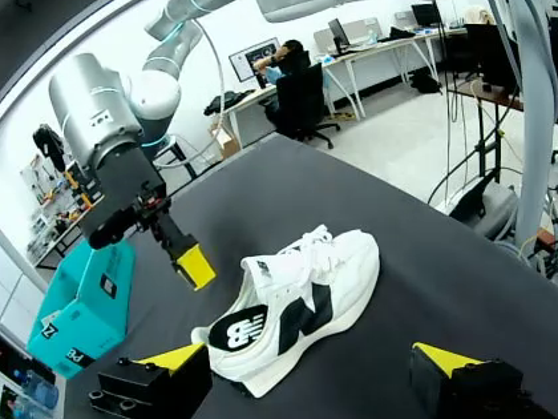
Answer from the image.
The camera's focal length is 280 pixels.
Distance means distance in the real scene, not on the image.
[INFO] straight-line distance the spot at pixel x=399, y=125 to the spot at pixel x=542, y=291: 103.2 in.
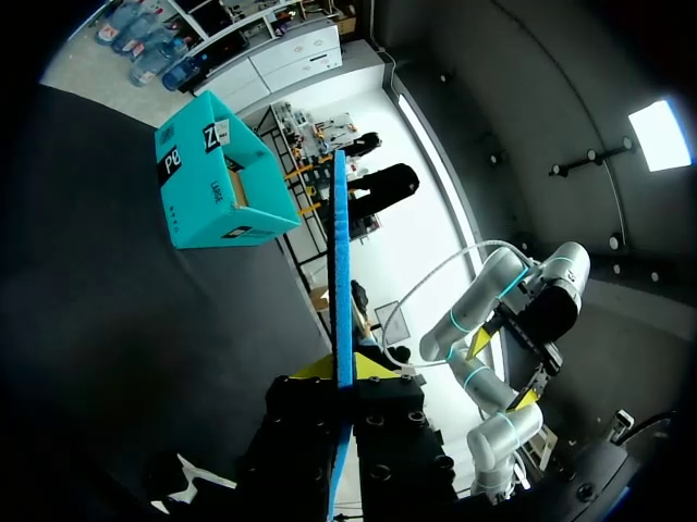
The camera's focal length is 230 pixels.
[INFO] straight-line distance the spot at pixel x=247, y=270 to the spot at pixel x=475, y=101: 135.8 in.
